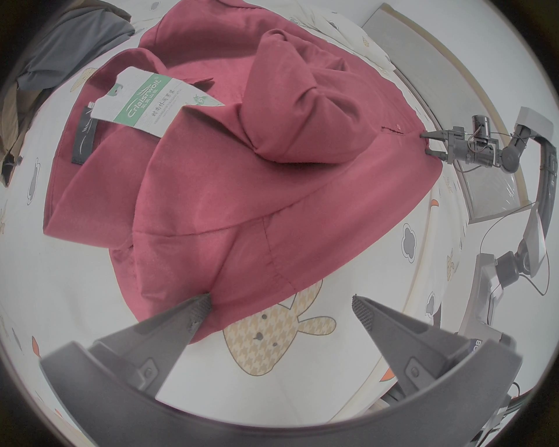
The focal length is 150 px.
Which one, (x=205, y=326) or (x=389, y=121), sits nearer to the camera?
(x=205, y=326)

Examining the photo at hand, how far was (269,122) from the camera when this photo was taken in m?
0.073

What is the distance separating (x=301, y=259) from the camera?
0.094 meters

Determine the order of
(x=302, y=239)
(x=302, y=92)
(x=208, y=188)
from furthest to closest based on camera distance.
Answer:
(x=302, y=239)
(x=208, y=188)
(x=302, y=92)

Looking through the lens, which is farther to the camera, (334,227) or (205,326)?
(334,227)

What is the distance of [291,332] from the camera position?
0.093 m

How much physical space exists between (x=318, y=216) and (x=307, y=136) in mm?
54

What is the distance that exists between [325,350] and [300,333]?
0.112ft

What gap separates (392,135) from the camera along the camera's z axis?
169 mm

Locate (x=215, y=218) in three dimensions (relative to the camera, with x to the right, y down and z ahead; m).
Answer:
(-0.034, -0.003, 0.077)

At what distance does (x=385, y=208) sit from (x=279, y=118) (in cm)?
13.0

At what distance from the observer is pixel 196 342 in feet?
0.233

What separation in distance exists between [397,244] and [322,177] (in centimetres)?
12.5

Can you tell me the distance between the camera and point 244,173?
3.35 inches

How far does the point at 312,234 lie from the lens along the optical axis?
0.099 metres

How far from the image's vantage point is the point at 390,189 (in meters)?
0.140

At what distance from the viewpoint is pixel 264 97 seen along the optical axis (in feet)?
0.219

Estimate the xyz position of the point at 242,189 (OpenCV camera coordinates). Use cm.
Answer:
(-2.1, -2.0, 8.4)

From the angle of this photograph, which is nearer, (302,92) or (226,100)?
(302,92)

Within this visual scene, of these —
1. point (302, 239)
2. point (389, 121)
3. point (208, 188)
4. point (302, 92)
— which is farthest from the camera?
point (389, 121)

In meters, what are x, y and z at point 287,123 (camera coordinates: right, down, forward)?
(0.004, -0.050, 0.067)

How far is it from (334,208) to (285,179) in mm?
44

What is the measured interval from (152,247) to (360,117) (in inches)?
5.11
